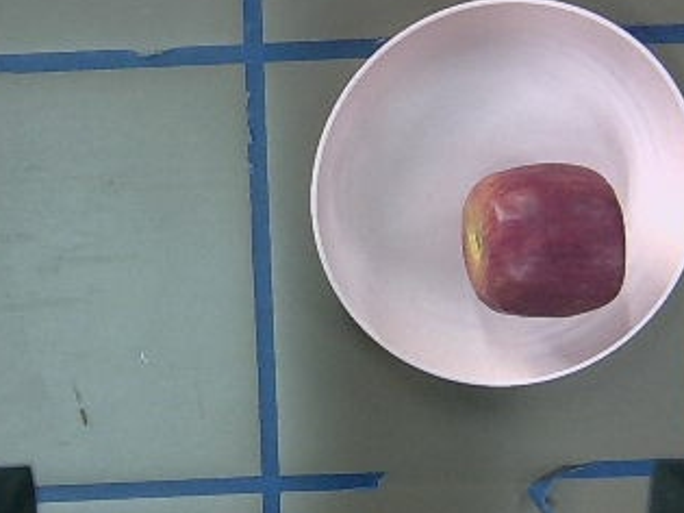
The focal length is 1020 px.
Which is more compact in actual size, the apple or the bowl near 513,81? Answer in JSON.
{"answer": "apple"}
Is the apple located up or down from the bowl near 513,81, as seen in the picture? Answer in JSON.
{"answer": "down"}
